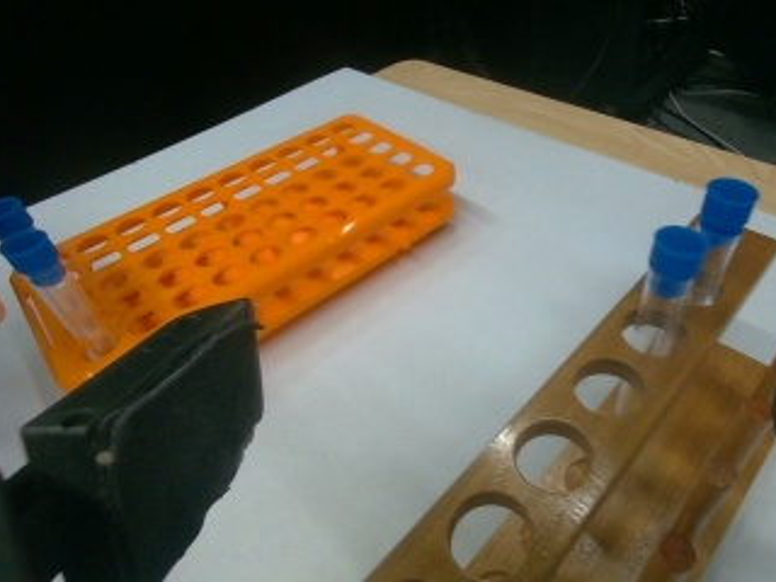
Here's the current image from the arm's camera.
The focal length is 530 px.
- distance the blue cap at (30, 250) and the blue-capped test tube at (680, 243)
Use inches.
- about 9.4 inches
- How far does the blue cap at (30, 250) lie from the point of view of this shot? Use inches.
- about 8.0 inches
- How broad is the blue cap at (30, 250)? Use inches.
- about 0.6 inches
